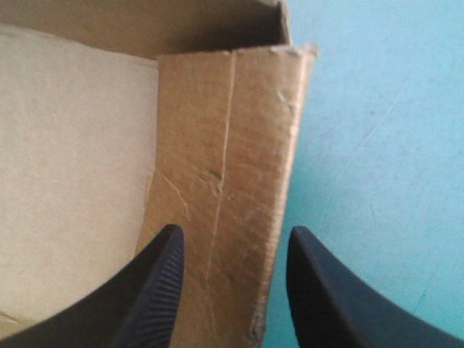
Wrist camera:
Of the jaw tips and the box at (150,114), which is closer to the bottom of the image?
the jaw tips
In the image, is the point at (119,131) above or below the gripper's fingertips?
above
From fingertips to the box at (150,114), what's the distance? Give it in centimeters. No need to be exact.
11
